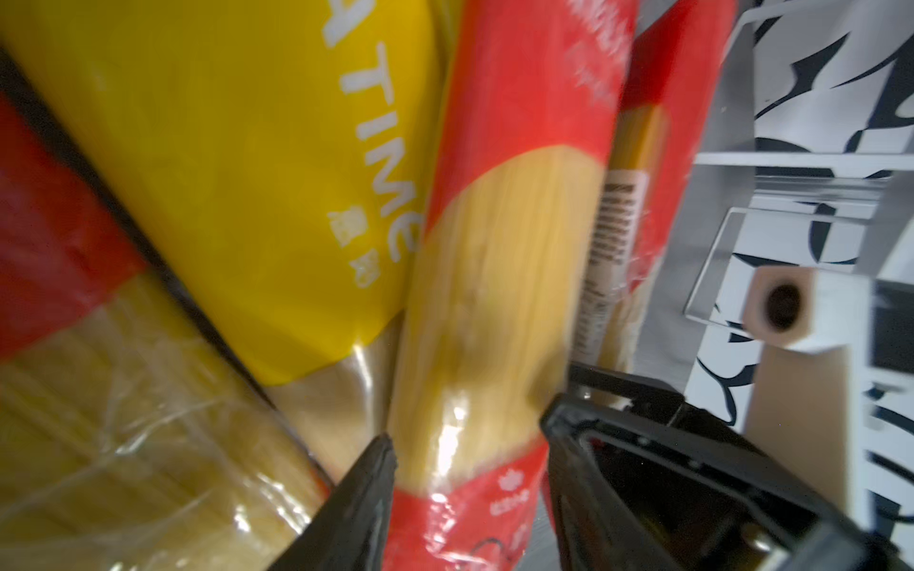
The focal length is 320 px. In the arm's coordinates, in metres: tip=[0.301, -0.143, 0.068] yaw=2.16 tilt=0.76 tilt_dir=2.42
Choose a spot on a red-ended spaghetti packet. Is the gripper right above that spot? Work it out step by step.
Red-ended spaghetti packet: pixel (538, 74)
Spot straight below the gripper: (447, 440)
Error right in the picture: about 0.031 m
Error up in the picture: about 0.100 m
Picture right, in the arm's axes = (cos(yaw), sin(yaw)) = (cos(2.16), sin(2.16)) = (-0.556, 0.831)
Picture up, in the arm's axes = (-sin(yaw), cos(yaw)) = (-0.831, -0.556)
Move = error right * picture right + error up * picture up = 0.031 * (-0.556, 0.831) + 0.100 * (-0.831, -0.556) = (-0.100, -0.030) m
Target = tip + move = (0.301, -0.143) + (-0.100, -0.030) = (0.201, -0.173) m
Length of the move = sqrt((-0.100)^2 + (-0.030)^2) = 0.104 m
Lined up (within 0.02 m)? 0.104 >= 0.02, so no
